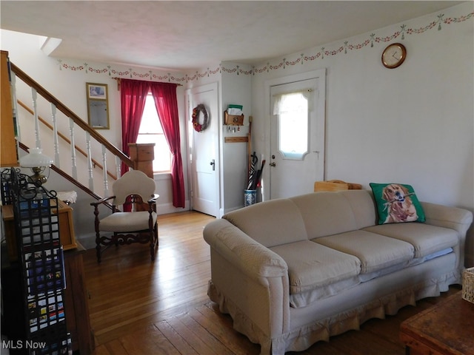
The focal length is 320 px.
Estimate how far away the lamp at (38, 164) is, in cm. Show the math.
Edge pixels: (22, 156), (47, 180)
Actual size ≈ 22.8 cm
Size in pixels = sqrt((47 - 22)^2 + (180 - 156)^2) = 35 px
Depth = focal length * actual size / size in pixels = 320 * 22.8 / 35 = 208.5 cm
